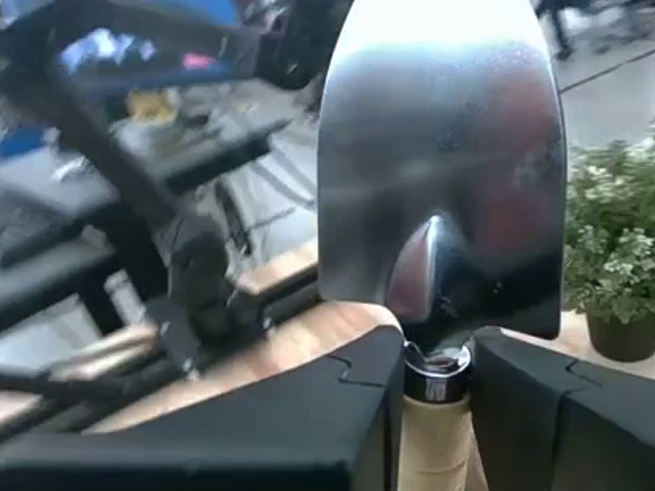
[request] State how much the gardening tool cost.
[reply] The photo can't show what the gardening tool cost, so I can't tell.
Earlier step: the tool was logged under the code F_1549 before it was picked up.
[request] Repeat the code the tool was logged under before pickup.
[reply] The tool was logged under the code F_1549.
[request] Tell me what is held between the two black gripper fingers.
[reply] The handle end of a trowel is held between the two black gripper fingers.
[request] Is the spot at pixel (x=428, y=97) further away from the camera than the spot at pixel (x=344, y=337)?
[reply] No
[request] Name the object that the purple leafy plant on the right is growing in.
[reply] The leafy plant on the right is green and pale rather than purple, and it is in a dark pot.
